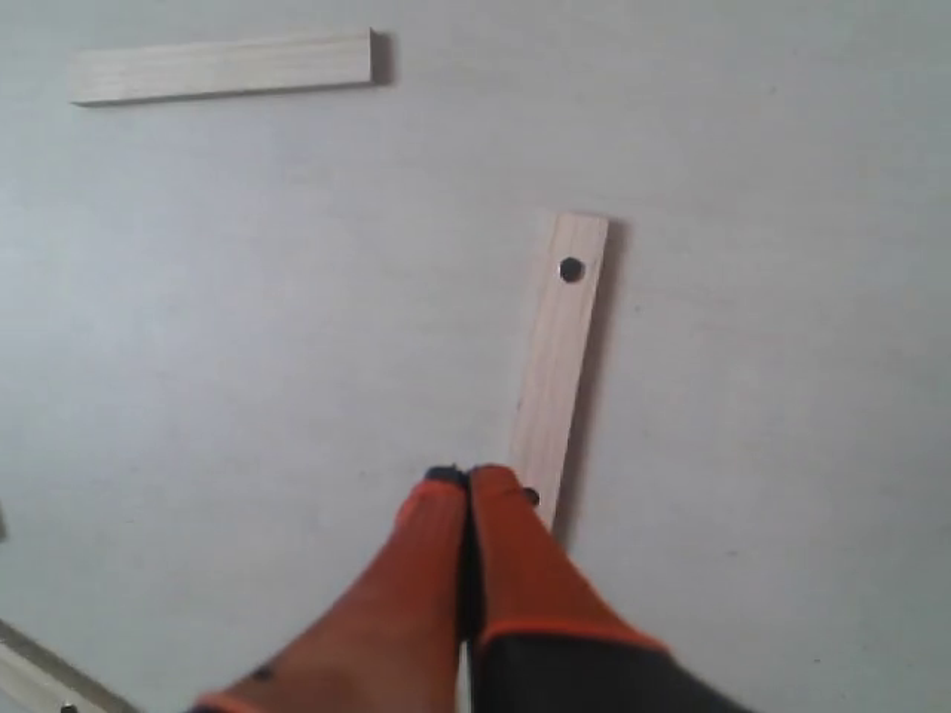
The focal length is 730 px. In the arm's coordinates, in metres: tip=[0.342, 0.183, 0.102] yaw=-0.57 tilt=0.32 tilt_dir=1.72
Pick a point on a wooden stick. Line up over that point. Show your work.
Wooden stick: pixel (572, 263)
Going straight down, the gripper lands at: (543, 383)
Offset right in the image ≈ 0.007 m
Offset up in the image ≈ 0.039 m
Image right, in the arm's axes = (cos(yaw), sin(yaw)) = (cos(-0.57), sin(-0.57)) = (0.842, -0.540)
Image up, in the arm's axes = (-sin(yaw), cos(yaw)) = (0.540, 0.842)
Move = offset right * image right + offset up * image up = 0.007 * (0.842, -0.540) + 0.039 * (0.540, 0.842) = (0.027, 0.029) m
New position = tip + move = (0.342, 0.183) + (0.027, 0.029) = (0.369, 0.212) m
Length of the move = sqrt(0.027^2 + 0.029^2) = 0.040 m
Lined up before moving (within 0.02 m)? 0.040 >= 0.02, so no
